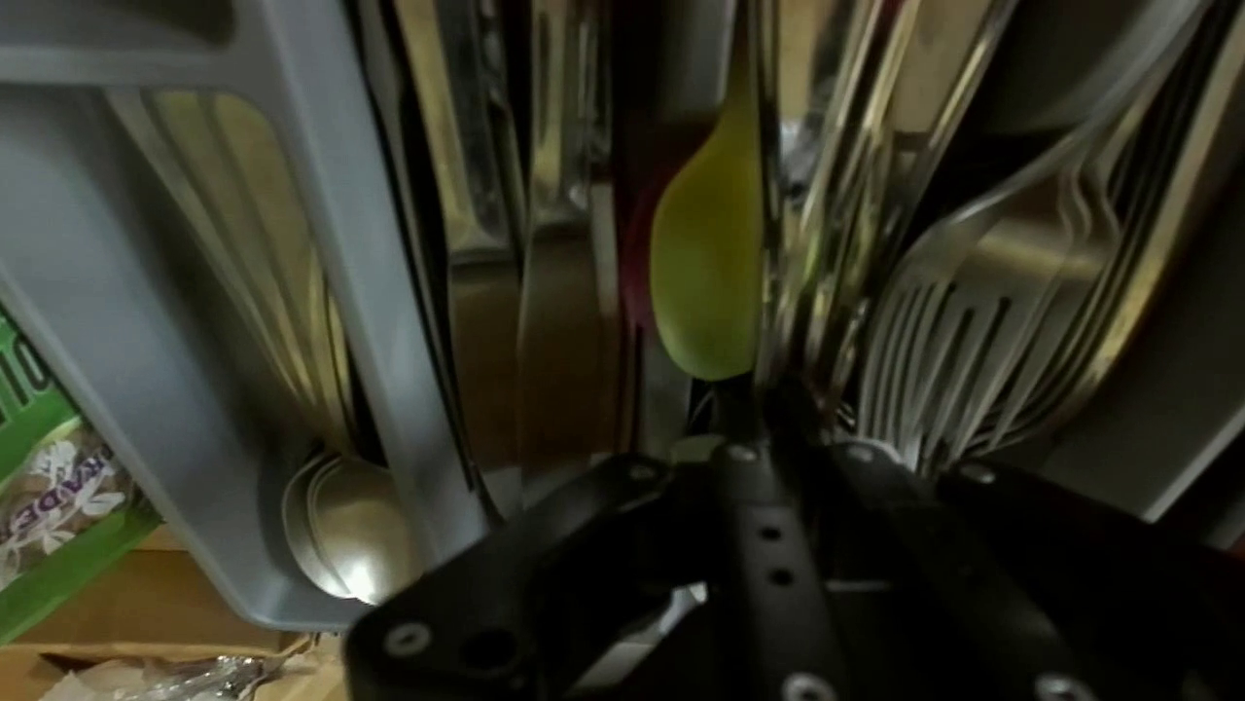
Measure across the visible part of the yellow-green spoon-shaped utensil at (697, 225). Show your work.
True span: about 2.2 cm
Opposite edges: (652, 225), (763, 225)
Span in pixels = 763 - 652 = 111 px
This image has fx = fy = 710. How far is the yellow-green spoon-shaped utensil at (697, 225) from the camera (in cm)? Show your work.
Depth = focal length * true span / span in pixels = 710 * 2.2 / 111 = 14.1 cm
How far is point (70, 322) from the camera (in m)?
0.151
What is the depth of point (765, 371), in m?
0.160
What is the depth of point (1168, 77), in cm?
13.1
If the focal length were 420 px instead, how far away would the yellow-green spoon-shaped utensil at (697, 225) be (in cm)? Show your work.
Depth = focal length * true span / span in pixels = 420 * 2.2 / 111 = 8.3 cm
